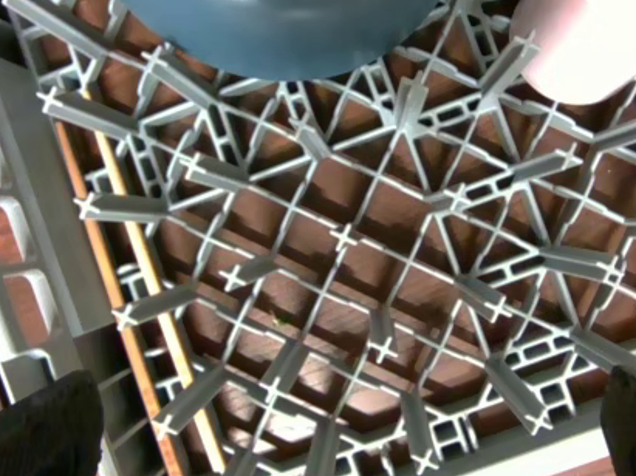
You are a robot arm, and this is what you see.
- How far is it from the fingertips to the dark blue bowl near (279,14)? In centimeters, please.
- 18.5 centimeters
